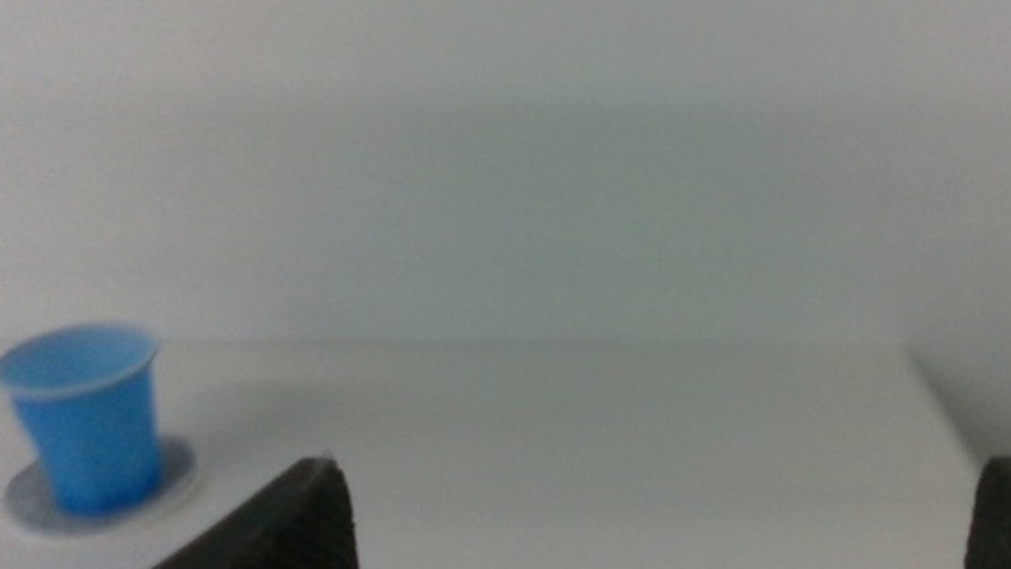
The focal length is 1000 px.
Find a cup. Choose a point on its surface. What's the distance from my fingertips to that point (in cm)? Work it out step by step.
Where the fingertips would meet: pixel (658, 542), depth ≈ 11.9 cm
Cup: pixel (74, 374), depth ≈ 49.6 cm
Forward = object depth - fingertip depth = 49.6 - 11.9 = 37.7 cm
Right of the fingertips ≈ -26.4 cm
Down from the fingertips ≈ 1.8 cm
Total distance = √(forward² + right² + down²) = √(37.7² + (-26.4)² + 1.8²) = 46.1 cm
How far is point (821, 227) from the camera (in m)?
0.643
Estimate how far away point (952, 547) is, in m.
0.483
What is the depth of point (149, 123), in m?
0.614
